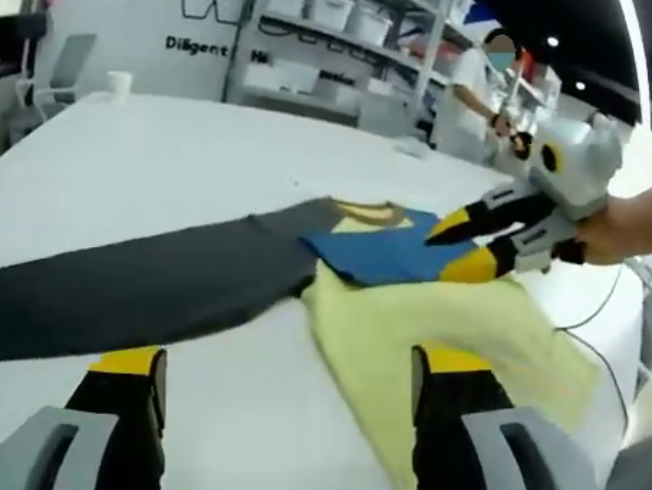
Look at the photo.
distance camera the white bench near x=155, y=155 The white bench near x=155, y=155 is at a depth of 39.3 centimeters.
How far does the point at x=161, y=226 lie from the point of view of this shot? The distance from the camera to the point at x=161, y=226 is 27.0 centimeters.
How far is the point at x=388, y=15 from where the picture was taken? The point at x=388, y=15 is at a depth of 234.5 centimeters.
Is the point at x=444, y=61 further away from the camera than the point at x=529, y=365? Yes.
What distance separates the white bench near x=155, y=155 from the point at x=444, y=61? Measured in 3D, the distance from the white bench near x=155, y=155 to the point at x=444, y=61 is 312.5 centimeters.
